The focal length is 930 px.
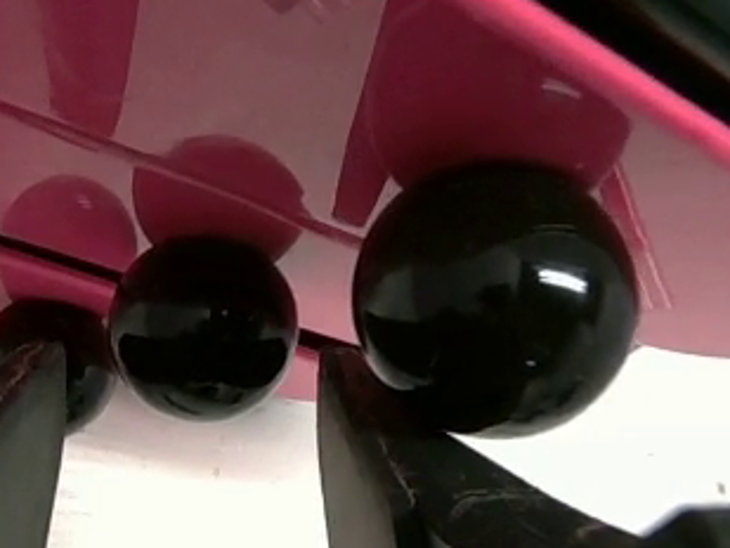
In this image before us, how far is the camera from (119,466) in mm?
235

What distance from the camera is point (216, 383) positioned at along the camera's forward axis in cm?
14.3

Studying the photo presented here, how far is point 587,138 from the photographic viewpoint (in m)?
0.094

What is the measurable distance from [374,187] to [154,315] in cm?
4.6

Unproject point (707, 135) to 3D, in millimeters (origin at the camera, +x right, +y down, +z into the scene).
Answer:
(32, -13, 94)

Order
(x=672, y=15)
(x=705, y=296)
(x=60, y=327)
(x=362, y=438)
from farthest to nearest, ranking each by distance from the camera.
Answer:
(x=60, y=327), (x=705, y=296), (x=362, y=438), (x=672, y=15)

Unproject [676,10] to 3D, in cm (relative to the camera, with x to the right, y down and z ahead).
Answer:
(2.6, -2.2, 8.2)

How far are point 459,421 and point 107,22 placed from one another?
0.188 feet

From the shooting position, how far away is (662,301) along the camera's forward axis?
0.455 ft

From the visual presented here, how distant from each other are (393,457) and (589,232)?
30 mm

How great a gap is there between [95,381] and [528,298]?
11.8 centimetres

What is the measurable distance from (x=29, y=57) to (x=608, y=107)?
0.179 ft

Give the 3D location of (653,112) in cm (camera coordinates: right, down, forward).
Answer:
(2.6, -1.5, 8.9)

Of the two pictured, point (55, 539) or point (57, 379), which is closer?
point (57, 379)

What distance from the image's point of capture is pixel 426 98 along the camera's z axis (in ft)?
0.291

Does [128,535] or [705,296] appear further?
[128,535]

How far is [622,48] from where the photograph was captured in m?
0.085

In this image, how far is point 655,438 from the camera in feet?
1.336

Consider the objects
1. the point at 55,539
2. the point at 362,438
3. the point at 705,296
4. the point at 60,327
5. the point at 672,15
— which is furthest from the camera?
the point at 55,539

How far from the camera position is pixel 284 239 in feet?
0.449

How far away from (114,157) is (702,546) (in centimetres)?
9.1

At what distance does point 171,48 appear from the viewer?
0.274 ft

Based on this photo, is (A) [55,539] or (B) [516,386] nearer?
(B) [516,386]
